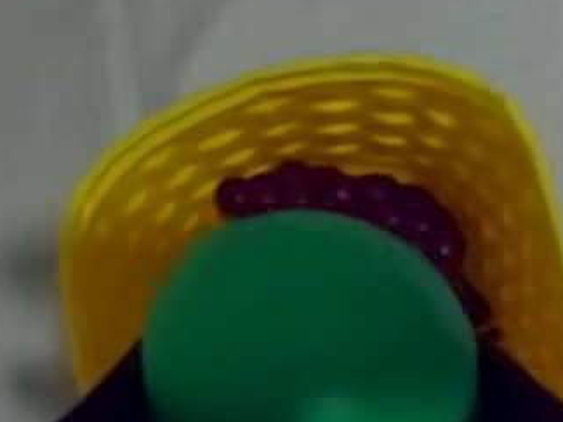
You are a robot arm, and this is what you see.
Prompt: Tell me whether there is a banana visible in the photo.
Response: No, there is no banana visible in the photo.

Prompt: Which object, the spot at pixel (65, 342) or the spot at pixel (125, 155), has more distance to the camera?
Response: spot at pixel (65, 342)

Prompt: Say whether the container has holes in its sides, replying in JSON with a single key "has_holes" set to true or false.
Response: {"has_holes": true}

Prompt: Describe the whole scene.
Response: A yellow basket with small holes in its sides sits on a pale grey or white surface. A bunch of dark purple grapes lies inside it, and a large, smooth, rounded green object fills the foreground. Dark shapes, possibly parts of a gripper, show at the bottom edge on either side of the green object.

